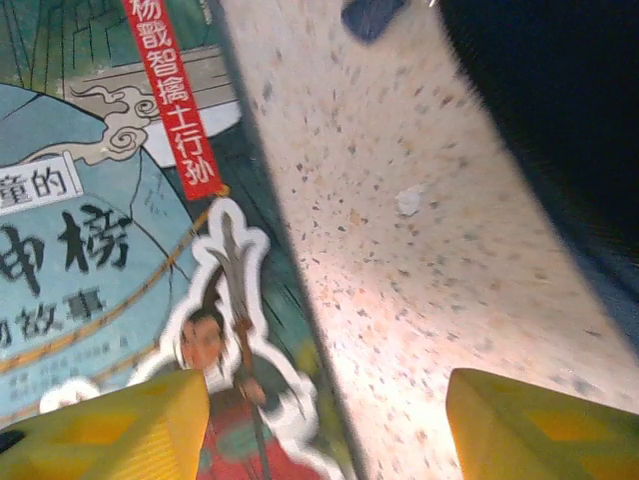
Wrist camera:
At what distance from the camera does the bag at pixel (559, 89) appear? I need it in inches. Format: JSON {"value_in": 4.1}
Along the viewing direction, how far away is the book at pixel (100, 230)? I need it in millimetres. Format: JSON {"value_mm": 135}
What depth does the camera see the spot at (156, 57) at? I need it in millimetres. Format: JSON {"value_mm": 141}
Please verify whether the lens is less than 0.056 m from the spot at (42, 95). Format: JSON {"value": false}
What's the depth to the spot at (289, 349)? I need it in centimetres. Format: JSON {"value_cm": 14.7}
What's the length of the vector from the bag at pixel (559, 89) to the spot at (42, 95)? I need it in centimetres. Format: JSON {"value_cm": 16.6}
